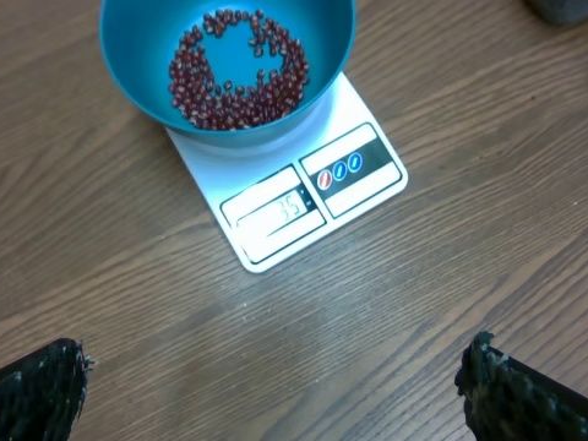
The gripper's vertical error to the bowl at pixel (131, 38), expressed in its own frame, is 6 centimeters up.
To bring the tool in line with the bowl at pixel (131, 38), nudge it left.
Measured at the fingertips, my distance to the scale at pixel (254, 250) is 22 centimeters.
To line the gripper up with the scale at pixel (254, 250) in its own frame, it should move 2 centimeters to the left and 9 centimeters down.
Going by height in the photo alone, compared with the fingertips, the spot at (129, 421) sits lower.
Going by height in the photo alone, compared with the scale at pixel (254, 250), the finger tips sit lower.
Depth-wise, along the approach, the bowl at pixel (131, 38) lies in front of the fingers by 24 centimeters.
